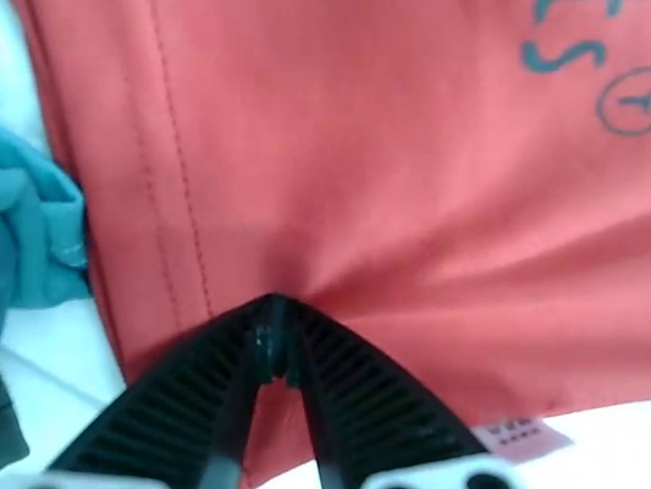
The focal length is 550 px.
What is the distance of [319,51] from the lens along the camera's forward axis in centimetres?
10.2

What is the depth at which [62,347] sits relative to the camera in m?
0.114

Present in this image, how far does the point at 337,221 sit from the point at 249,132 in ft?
0.091

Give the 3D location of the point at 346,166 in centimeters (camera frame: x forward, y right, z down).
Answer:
(11.4, 0.4, -1.6)

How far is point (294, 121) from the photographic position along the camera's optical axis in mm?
107

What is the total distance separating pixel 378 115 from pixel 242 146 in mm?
28

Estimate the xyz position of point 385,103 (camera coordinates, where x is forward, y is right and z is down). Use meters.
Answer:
(0.109, 0.012, -0.028)

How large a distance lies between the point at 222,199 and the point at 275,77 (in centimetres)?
2.7

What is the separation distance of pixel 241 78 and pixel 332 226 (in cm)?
3.7

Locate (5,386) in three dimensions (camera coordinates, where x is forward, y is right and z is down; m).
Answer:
(0.117, -0.068, 0.030)

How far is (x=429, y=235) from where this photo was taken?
4.95 inches

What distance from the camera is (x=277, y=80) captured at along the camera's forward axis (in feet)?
0.338

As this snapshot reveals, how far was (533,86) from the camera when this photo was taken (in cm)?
11.0

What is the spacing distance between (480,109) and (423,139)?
0.012 meters

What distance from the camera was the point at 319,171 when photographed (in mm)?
113

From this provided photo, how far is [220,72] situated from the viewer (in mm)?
100

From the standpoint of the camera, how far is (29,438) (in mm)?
126

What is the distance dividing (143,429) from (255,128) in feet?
0.186
